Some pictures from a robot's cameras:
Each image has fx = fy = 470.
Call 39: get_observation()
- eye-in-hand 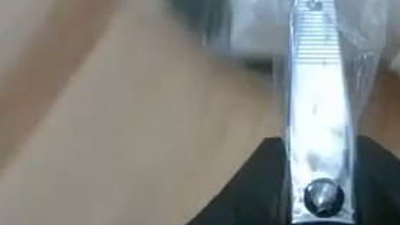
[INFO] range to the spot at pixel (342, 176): 9 centimetres.
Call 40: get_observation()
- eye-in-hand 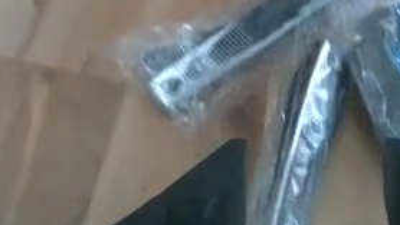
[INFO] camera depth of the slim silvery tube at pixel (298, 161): 13 centimetres.
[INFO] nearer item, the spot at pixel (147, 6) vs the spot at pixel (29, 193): The spot at pixel (29, 193).
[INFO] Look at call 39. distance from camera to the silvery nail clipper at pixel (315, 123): 10 centimetres.
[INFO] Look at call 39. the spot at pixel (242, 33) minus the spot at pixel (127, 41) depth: -5 centimetres.
